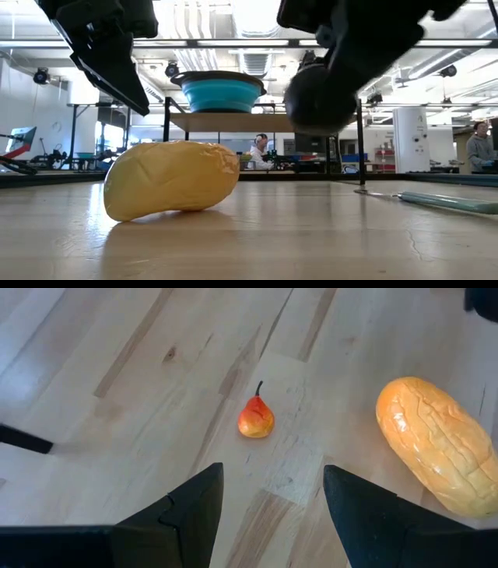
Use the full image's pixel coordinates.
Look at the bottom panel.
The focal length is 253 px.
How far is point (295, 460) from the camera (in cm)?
21.7
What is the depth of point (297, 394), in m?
0.24
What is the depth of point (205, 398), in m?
0.23
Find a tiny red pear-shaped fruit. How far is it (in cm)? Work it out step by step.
Pixel: (256, 419)
Edges: (246, 404), (274, 422)
Size in the image = sqrt((274 - 246)^2 + (422 - 404)^2) = 33 px
Real size: about 2.8 cm
Distance = focal length * real size / size in the image = 253 * 2.8 / 33 = 21.5 cm
